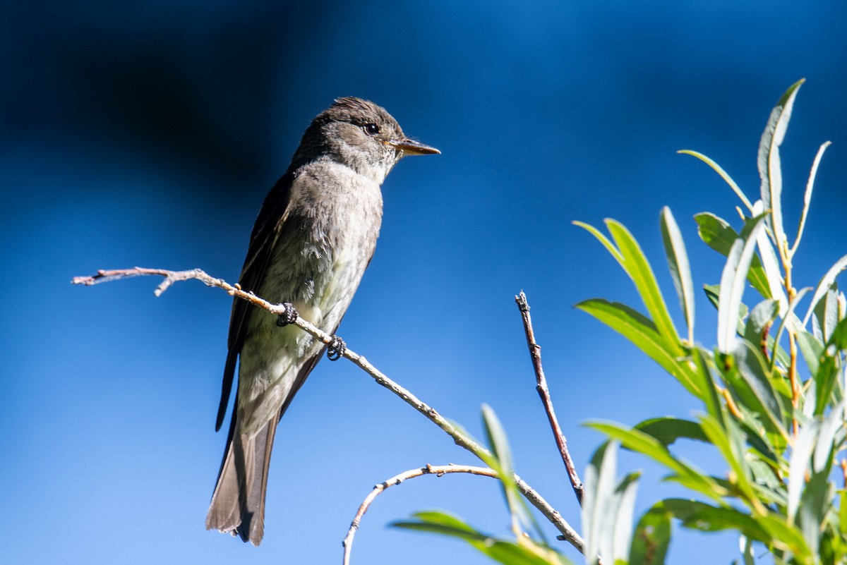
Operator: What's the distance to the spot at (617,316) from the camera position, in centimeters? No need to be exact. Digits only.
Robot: 41
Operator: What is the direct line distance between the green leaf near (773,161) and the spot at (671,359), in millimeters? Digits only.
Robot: 73
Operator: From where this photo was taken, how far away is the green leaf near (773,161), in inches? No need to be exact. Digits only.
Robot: 16
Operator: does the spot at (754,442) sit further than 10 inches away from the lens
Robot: Yes
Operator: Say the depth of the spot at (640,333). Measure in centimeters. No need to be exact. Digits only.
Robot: 41
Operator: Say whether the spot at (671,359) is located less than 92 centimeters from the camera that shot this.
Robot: Yes
